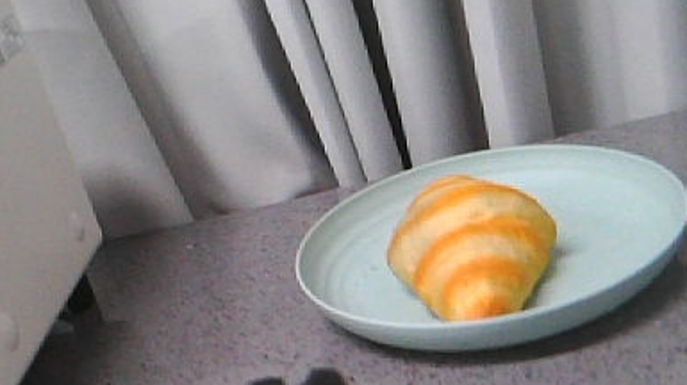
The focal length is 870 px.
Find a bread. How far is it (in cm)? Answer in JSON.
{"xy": [471, 243], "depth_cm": 41.4}
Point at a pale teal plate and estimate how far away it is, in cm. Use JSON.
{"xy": [620, 207], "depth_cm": 47.3}
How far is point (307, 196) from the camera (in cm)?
63.3
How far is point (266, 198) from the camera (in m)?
0.67
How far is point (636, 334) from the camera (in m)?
0.38
